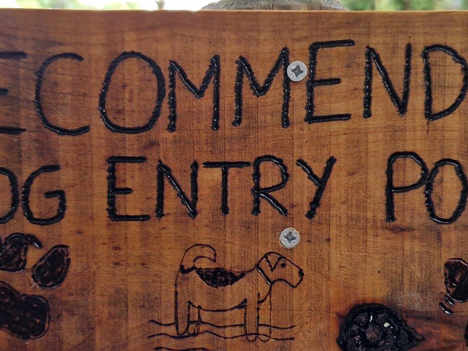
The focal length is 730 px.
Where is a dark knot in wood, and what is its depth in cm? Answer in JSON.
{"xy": [376, 335], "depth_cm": 38.6}
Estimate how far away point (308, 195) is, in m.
0.39
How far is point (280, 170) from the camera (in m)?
0.39
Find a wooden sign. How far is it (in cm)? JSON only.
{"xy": [273, 188], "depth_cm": 38.6}
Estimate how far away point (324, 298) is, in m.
0.39
